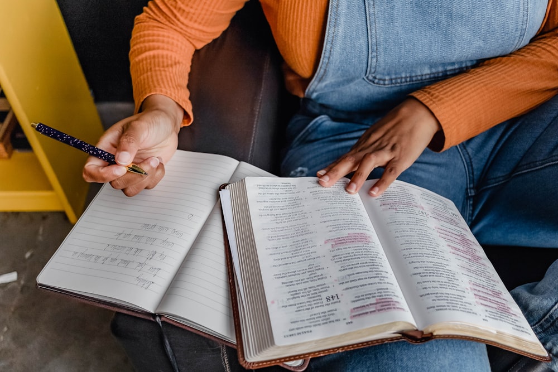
What's your best estimate of how long the lined notebook page @ [139, 234] is? Measure in cm.
=> 22.0 cm.
Planning a pinch grasp on the lined notebook page @ [139, 234]: how wide is it? Measure in cm.
=> Maybe 11.8 cm.
What distance is the lined notebook page @ [139, 234] from the camera at? Measure in cm.
=> Maybe 58.7 cm.
